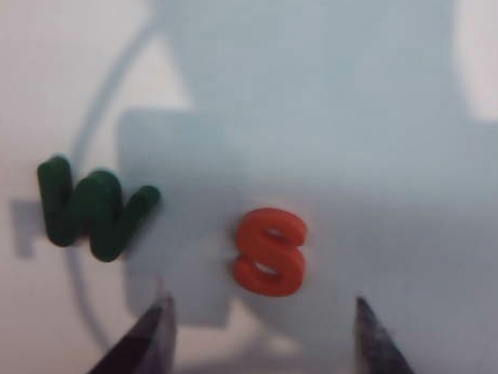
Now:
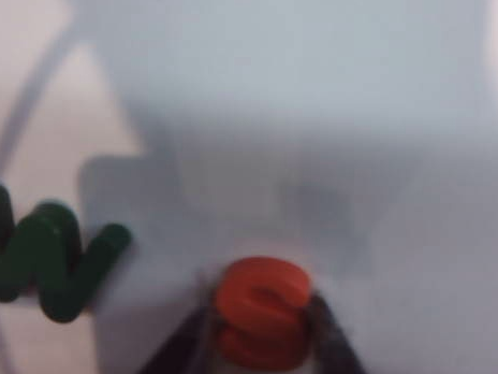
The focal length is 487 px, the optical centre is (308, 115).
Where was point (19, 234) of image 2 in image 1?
[76, 194]
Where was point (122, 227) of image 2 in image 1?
[154, 188]
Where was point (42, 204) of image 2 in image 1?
[94, 171]
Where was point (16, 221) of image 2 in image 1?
[74, 184]
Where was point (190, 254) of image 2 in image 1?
[203, 209]
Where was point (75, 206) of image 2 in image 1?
[118, 174]
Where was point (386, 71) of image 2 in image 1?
[345, 71]
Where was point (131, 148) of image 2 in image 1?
[162, 129]
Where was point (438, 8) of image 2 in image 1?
[380, 26]
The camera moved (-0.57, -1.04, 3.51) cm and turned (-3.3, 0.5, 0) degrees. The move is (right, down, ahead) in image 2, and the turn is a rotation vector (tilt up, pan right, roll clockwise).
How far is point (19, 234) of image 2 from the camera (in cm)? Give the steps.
Same point in image 1: (76, 194)
Lens distortion: small
Without the rotation = (76, 194) rotated by (3.3, -0.5, 0) degrees = (73, 166)
Disparity in y = 166 - 234 = -68 px
Pixels from centre = 166 - 115 = 51 px
Depth = (focal length × move down - pixels from centre × move ahead) / disparity = (487 × (-1.04) - 51 × 3.51) / (-68) = (-506.48 - 179.01) / (-68) = -685.49 / (-68) = 10.1 cm
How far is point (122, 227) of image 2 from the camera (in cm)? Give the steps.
Same point in image 1: (154, 188)
Lens distortion: small
Without the rotation = (154, 188) rotated by (3.3, -0.5, 0) degrees = (150, 160)
Disparity in y = 160 - 227 = -67 px
Pixels from centre = 160 - 115 = 45 px
Depth = (focal length × move down - pixels from centre × move ahead) / disparity = (487 × (-1.04) - 45 × 3.51) / (-67) = (-506.48 - 157.95) / (-67) = -664.43 / (-67) = 9.9 cm
